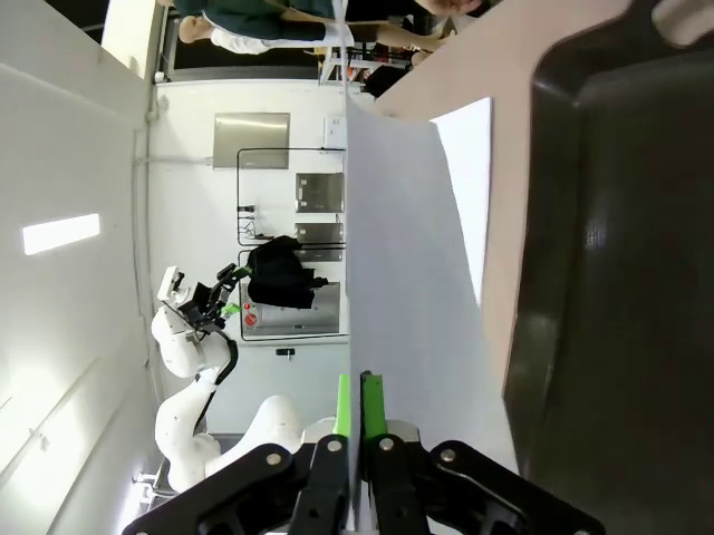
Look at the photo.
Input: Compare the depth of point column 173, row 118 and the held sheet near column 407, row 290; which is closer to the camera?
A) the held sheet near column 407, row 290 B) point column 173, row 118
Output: A
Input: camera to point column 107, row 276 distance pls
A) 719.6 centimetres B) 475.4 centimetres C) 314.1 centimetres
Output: C
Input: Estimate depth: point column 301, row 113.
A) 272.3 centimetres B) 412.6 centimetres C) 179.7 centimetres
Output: B
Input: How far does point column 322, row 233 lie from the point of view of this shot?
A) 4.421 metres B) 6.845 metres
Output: A
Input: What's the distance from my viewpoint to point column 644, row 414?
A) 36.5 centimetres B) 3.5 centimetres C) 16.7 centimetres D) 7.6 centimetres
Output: C
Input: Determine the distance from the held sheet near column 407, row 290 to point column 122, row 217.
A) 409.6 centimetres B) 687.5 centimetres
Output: A
